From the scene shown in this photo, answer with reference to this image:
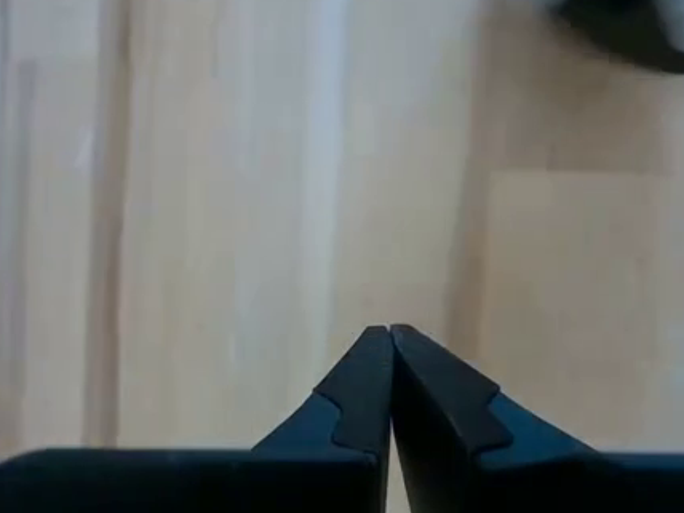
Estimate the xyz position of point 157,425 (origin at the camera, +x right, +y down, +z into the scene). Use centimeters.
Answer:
(-6.1, 5.6, 16.8)

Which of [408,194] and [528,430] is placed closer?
[528,430]

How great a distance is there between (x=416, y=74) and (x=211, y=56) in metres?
0.067

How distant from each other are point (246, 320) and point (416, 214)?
6.2 centimetres

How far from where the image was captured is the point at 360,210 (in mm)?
155

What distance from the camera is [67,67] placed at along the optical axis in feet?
0.590

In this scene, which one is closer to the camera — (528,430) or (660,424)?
(528,430)

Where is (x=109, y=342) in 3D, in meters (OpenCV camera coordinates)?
(-0.079, 0.029, 0.173)

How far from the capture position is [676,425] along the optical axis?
13.4cm

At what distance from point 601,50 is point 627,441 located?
105 millimetres

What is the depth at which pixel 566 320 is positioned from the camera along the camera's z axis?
0.463 ft

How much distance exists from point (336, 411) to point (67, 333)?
0.145 metres

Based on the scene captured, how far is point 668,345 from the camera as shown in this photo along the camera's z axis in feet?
0.444

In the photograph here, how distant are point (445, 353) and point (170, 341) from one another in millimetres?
108

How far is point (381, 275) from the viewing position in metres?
0.153

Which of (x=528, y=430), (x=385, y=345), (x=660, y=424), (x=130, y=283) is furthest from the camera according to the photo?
(x=130, y=283)

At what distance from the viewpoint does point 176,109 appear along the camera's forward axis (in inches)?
6.69

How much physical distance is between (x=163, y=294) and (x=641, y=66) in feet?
0.507

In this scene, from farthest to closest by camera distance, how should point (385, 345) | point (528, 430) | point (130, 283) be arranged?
1. point (130, 283)
2. point (385, 345)
3. point (528, 430)

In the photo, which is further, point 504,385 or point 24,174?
point 24,174

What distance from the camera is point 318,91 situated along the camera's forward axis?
15.9cm

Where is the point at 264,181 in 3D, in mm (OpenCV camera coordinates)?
(-24, -23, 162)

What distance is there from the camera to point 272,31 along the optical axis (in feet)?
0.535
